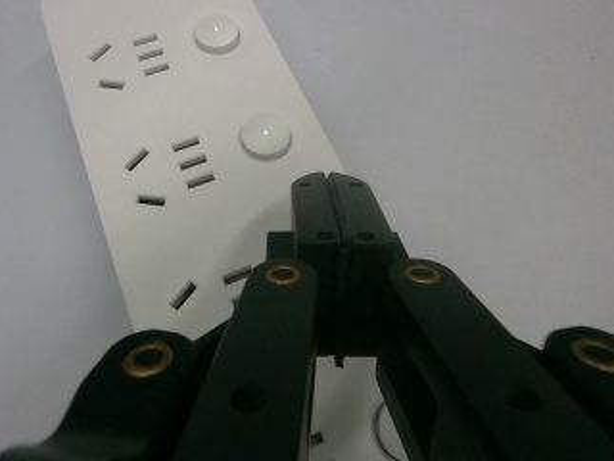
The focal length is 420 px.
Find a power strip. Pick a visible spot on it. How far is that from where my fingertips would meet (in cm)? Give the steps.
Where the fingertips would meet: at (315, 212), depth ≈ 10.8 cm
Power strip: at (200, 129), depth ≈ 12.5 cm
Ahead = object depth − fingertip depth = 12.5 − 10.8 = 1.7 cm
Right of the fingertips ≈ -3.4 cm
Down from the fingertips ≈ -2.6 cm
Straight-line distance = √(ahead² + right² + down²) = √(1.7² + (-3.4)² + (-2.6)²) = 4.6 cm
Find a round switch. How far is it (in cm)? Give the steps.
Pixel: (217, 33)
Edges: (194, 33), (238, 33)
Apparent size = 238 − 194 = 44 px
True size ≈ 1.4 cm
Depth = focal length × true size / apparent size = 420 × 1.4 / 44 = 13.4 cm
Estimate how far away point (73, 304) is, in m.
0.13
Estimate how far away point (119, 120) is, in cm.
12.5
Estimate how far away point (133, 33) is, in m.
0.14
